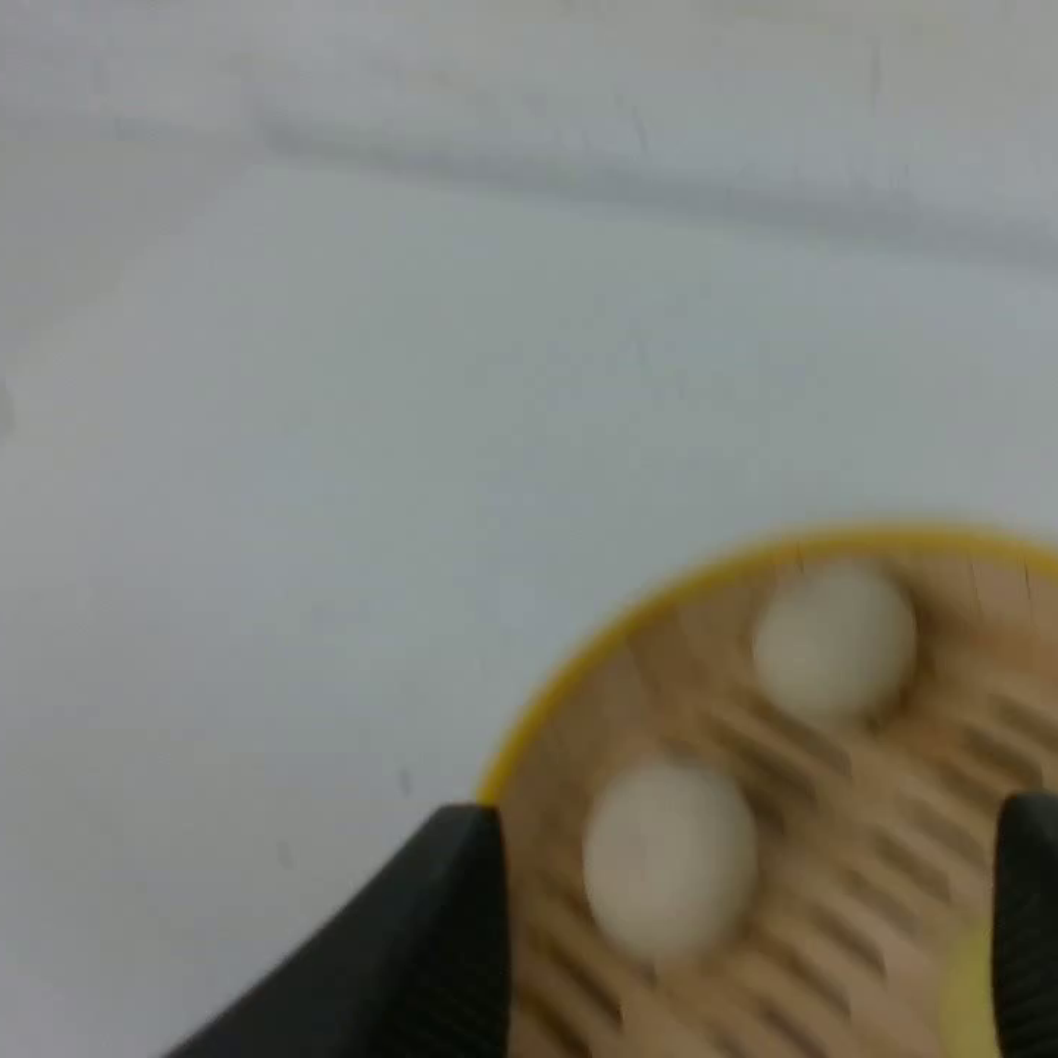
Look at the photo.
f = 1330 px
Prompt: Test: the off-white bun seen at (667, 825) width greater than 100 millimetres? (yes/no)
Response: no

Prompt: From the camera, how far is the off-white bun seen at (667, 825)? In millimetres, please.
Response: 372 millimetres

